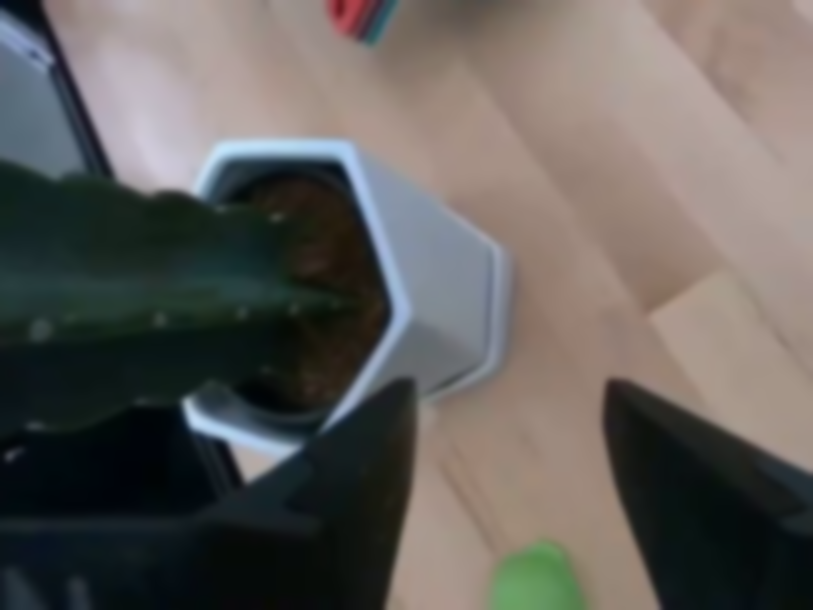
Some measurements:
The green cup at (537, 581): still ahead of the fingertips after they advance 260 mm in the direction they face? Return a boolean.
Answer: false
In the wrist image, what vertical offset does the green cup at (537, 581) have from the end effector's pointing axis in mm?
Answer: down by 195 mm
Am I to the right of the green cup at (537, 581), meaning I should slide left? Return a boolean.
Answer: false
